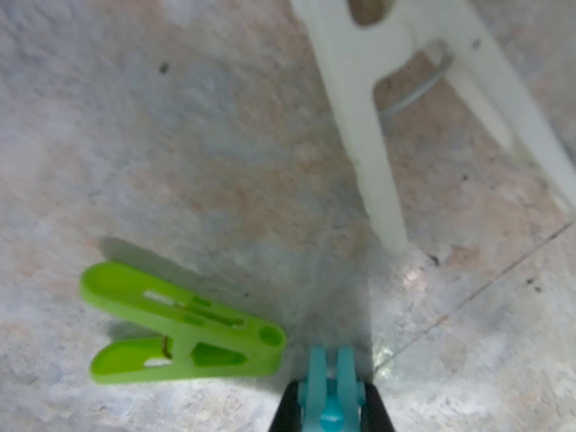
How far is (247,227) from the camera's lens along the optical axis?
0.073 meters

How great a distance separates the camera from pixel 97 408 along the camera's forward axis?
0.348 feet

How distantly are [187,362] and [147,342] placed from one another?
0.63 inches

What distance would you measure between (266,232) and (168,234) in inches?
0.92

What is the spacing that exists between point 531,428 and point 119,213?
146mm

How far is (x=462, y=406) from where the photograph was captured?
0.305ft

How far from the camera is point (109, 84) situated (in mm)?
63

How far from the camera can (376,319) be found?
0.081m

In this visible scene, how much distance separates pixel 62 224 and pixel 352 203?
6.8 cm

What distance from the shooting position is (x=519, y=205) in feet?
0.207

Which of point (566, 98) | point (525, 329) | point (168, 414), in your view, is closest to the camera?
point (566, 98)

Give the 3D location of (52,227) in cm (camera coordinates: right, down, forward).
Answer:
(-5.5, 0.3, 7.8)

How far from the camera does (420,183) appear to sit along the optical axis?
2.53 inches

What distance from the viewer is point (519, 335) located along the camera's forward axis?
3.10 inches

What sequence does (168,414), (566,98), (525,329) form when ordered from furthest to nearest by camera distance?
(168,414), (525,329), (566,98)

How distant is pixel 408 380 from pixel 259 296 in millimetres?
54

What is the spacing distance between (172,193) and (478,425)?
12.2cm

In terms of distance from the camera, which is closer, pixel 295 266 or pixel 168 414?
pixel 295 266

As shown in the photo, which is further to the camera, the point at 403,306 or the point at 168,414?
the point at 168,414

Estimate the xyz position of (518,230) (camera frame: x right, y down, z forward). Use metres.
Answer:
(0.056, 0.003, 0.066)

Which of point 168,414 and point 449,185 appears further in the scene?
point 168,414

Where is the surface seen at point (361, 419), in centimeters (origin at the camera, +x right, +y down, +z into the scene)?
(2.0, 5.0, 7.5)

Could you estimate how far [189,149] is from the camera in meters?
0.067
